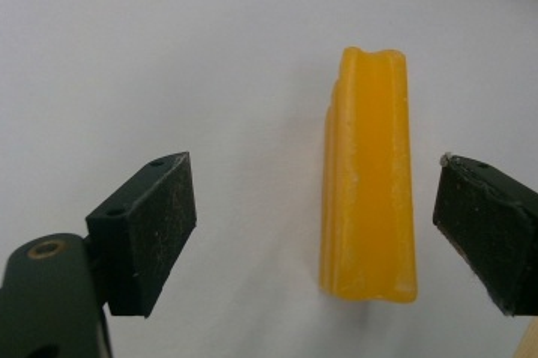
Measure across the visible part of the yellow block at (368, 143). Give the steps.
Actual span ≈ 10.7 cm
Endpoints: (368, 53), (368, 298)
Span in the image = 298 - 53 = 245 px
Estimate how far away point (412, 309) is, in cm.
18.1
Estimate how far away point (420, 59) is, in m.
0.227
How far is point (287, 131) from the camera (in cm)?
20.9
